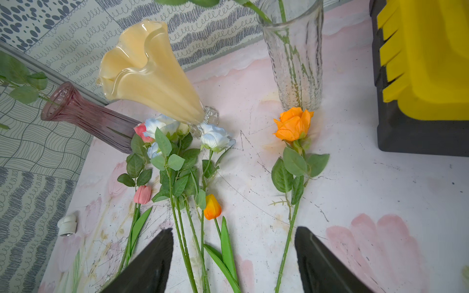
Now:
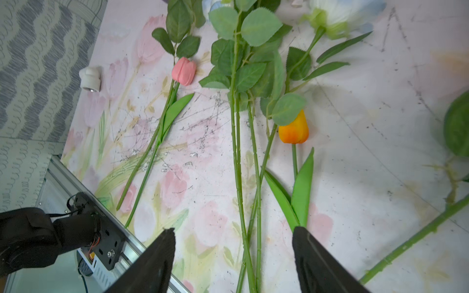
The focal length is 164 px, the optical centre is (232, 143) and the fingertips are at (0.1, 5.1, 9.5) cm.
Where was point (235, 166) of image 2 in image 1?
[183, 251]
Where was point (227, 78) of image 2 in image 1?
[169, 191]
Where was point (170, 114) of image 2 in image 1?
[136, 229]
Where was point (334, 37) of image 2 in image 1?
[218, 151]
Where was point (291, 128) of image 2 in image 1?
[207, 209]
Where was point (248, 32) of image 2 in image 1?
[172, 165]
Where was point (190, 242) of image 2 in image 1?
out of view
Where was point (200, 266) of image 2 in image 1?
out of view
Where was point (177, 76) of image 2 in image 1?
[137, 199]
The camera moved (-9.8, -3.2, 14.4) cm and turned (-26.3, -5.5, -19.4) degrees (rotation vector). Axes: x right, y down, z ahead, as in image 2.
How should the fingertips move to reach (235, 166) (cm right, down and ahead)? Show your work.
Same point in image 1: (183, 251)
Lens distortion: small
Without the rotation = (183, 251) rotated by (26.3, 5.5, 19.4) degrees = (189, 148)
Disparity in x = 189 - 235 = -46 px
Pixels from centre = 189 - 232 = -43 px
Depth = (focal length * move right - pixels from centre * move ahead) / disparity = (164 * (-9.8) - (-43) * 14.4) / (-46) = (-1607.2 - (-619.2)) / (-46) = -988 / (-46) = 21.5 cm
Right of the camera: about 0.4 cm
Down from the camera: about 2.8 cm
Offset = (right, down, depth) - fingertips = (0.4, 2.8, 21.5) - (0.1, 5.1, 9.5) = (0.3, -2.3, 12.0) cm
Between the fingers? no
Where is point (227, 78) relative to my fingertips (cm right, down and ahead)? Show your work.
Same point in image 1: (169, 191)
Lens distortion: small
Without the rotation = (169, 191) rotated by (26.3, 5.5, 19.4) degrees = (187, 95)
Disparity in x = 187 - 227 = -40 px
Pixels from centre = 187 - 232 = -45 px
Depth = (focal length * move right - pixels from centre * move ahead) / disparity = (164 * (-9.8) - (-45) * 14.4) / (-40) = (-1607.2 - (-648)) / (-40) = -959.2 / (-40) = 24.0 cm
Right of the camera: about -0.6 cm
Down from the camera: about -8.8 cm
Offset = (right, down, depth) - fingertips = (-0.6, -8.8, 24.0) - (0.1, 5.1, 9.5) = (-0.7, -13.9, 14.5) cm
Between the fingers? no
